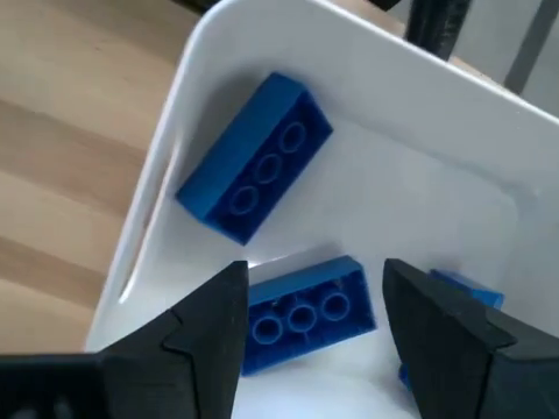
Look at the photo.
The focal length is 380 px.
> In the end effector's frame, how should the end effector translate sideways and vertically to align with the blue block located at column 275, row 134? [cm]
Left by 1.4 cm, up by 3.1 cm
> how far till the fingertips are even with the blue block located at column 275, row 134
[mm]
57 mm
